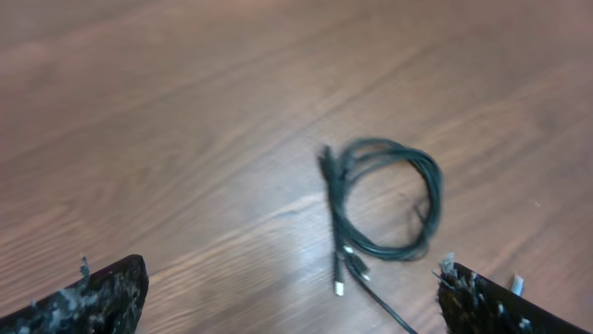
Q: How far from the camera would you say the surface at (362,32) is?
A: The surface at (362,32) is at a depth of 452 millimetres.
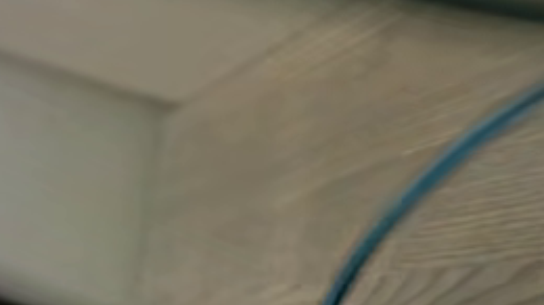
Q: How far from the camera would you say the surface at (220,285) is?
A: The surface at (220,285) is at a depth of 724 millimetres.
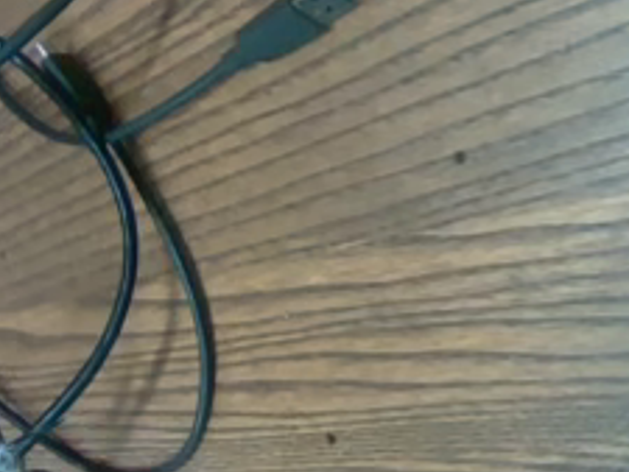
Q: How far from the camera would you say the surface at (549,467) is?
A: The surface at (549,467) is at a depth of 255 millimetres.
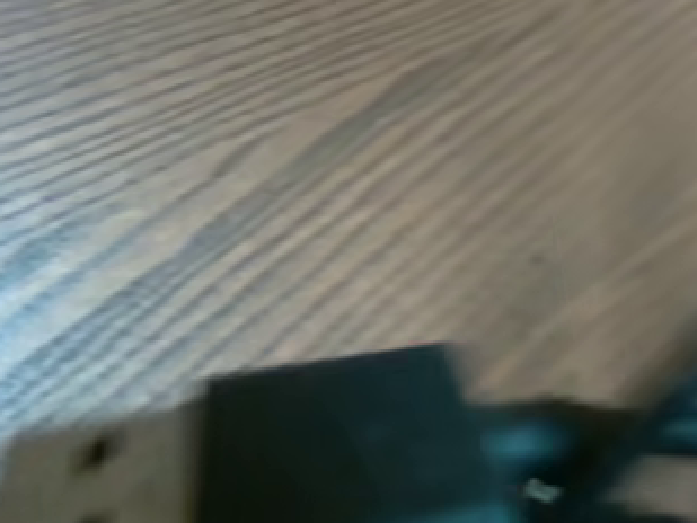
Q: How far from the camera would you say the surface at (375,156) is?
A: The surface at (375,156) is at a depth of 286 millimetres.
